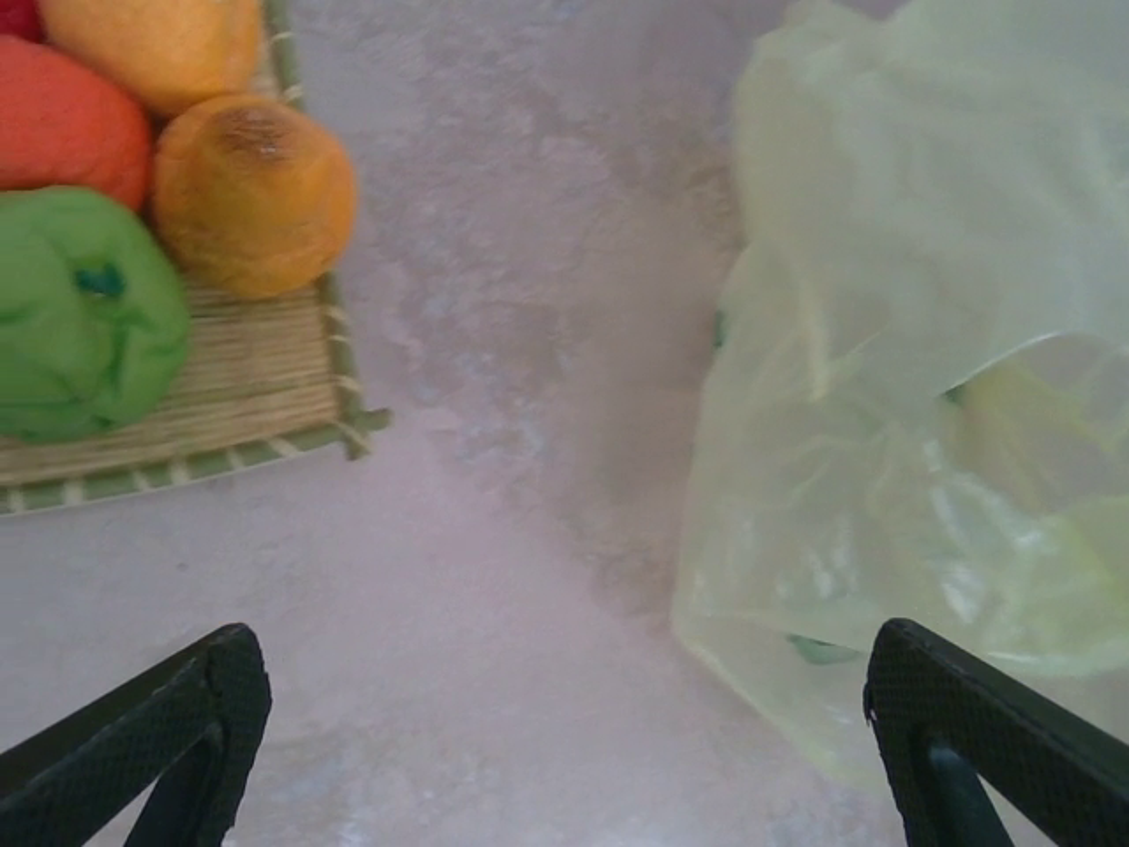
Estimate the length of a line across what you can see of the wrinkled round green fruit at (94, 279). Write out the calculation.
Real span ≈ 6.5 cm
Edge pixels: (94, 193), (94, 433)
Apparent span = 433 - 193 = 240 px
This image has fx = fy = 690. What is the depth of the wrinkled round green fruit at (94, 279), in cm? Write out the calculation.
Distance = focal length · real span / apparent span = 690 · 6.5 / 240 = 18.7 cm
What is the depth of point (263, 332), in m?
0.253
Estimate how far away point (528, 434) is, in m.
0.302
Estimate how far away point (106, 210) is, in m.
0.186
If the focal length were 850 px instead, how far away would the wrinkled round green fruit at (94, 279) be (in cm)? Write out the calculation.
Distance = focal length · real span / apparent span = 850 · 6.5 / 240 = 23.0 cm
